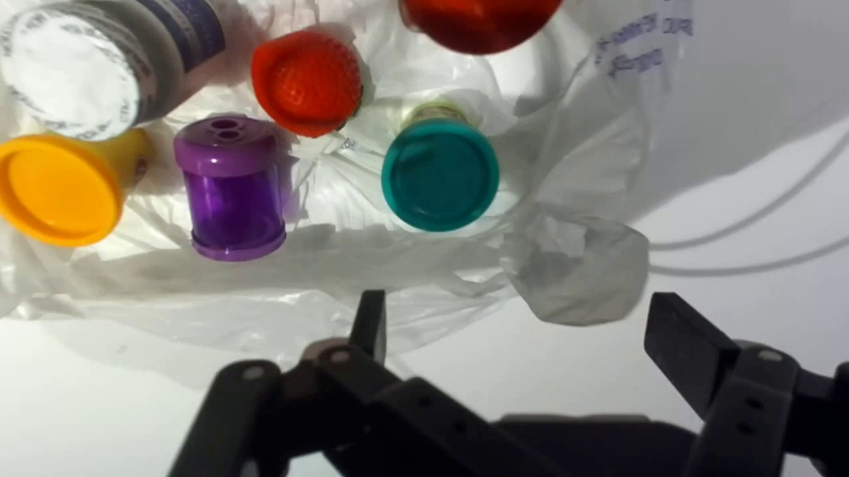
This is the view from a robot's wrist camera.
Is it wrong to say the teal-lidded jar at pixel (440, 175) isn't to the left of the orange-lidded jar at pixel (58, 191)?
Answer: no
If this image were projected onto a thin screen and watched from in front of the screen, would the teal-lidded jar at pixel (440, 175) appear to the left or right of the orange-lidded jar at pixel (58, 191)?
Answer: right
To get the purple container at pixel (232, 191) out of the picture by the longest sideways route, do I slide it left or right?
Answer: right
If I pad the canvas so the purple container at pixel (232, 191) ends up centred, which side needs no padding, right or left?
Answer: right
